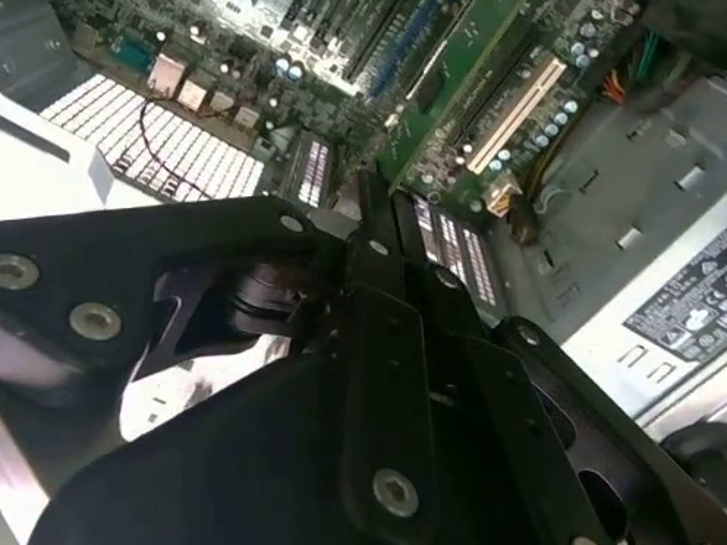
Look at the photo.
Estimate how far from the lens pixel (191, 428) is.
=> It's about 2.7 in away.
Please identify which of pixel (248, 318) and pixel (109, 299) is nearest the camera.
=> I'd say pixel (109, 299).
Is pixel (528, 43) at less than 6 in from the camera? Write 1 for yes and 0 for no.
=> 0
